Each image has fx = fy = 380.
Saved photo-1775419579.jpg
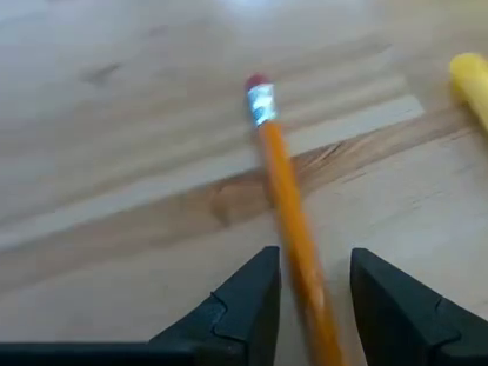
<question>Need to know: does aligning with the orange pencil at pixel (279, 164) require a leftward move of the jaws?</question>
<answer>yes</answer>
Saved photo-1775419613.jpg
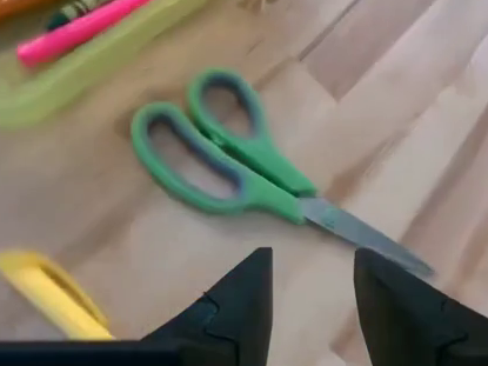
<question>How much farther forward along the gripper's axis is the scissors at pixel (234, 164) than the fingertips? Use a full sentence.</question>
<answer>To be level with the scissors at pixel (234, 164), the gripper must still advance 0.10 meters.</answer>
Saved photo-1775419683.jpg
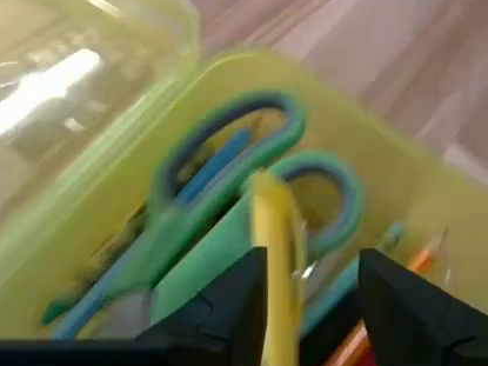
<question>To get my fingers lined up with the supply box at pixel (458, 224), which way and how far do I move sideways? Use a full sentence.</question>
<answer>The left-right offset of the supply box at pixel (458, 224) with respect to the end effector is 0.07 meters right.</answer>
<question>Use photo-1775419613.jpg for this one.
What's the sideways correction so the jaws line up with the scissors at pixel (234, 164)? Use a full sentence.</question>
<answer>The lateral shift required before the jaws line up with the scissors at pixel (234, 164) is 0.04 meters left.</answer>
